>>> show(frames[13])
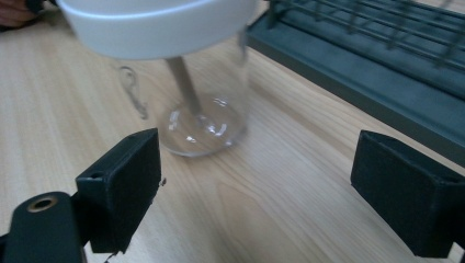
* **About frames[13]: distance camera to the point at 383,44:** 18.6 cm
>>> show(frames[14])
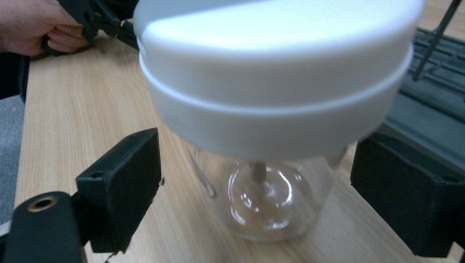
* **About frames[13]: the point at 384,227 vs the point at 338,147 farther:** the point at 338,147
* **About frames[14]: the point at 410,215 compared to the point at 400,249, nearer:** the point at 410,215
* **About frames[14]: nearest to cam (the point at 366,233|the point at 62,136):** the point at 366,233
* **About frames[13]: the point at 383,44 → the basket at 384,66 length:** 2.1 cm
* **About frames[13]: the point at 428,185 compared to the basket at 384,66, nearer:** the point at 428,185
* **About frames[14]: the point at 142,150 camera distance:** 7.7 cm
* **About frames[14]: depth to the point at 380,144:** 7.8 cm
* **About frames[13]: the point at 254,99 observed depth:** 19.6 cm
